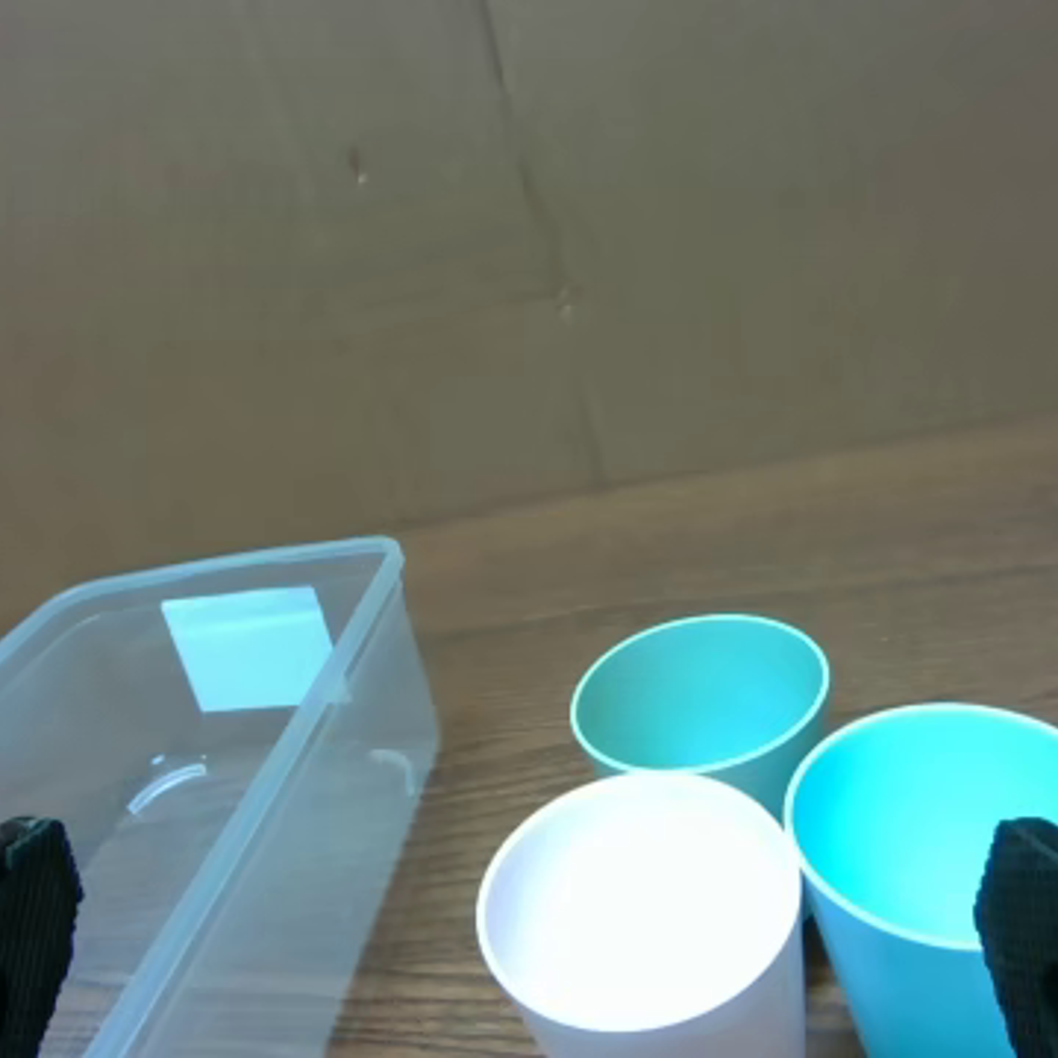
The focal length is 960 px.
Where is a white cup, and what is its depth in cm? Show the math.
Pixel: (645, 886)
Opposite edges: (477, 915), (797, 915)
Size in the image = 797 - 477 = 320 px
Physical size ≈ 7.4 cm
Depth = focal length × physical size / size in the image = 960 × 7.4 / 320 = 22.2 cm
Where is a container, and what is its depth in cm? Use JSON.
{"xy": [192, 715], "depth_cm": 47.0}
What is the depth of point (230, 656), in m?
0.450
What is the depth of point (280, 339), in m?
0.635
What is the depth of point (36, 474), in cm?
72.1
